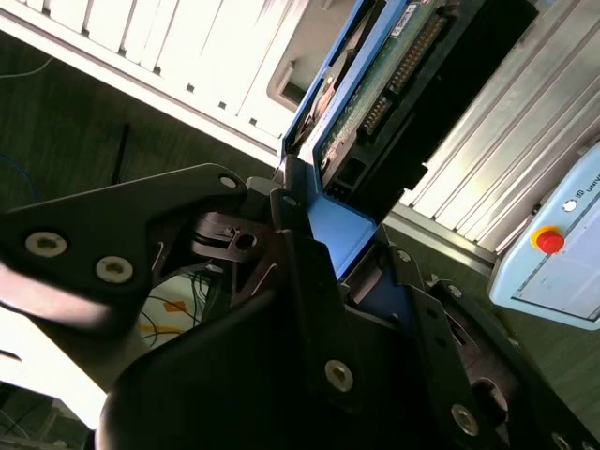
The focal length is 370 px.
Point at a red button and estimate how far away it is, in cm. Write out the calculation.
Pixel: (550, 241)
Edges: (542, 233), (559, 250)
Span in pixels = sqrt((559 - 542)**2 + (250 - 233)**2) = 24 px
Real span ~ 3.0 cm
Depth = focal length * real span / span in pixels = 370 * 3.0 / 24 = 46.2 cm
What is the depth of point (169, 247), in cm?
9.4
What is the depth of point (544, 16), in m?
0.389
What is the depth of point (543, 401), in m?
0.090
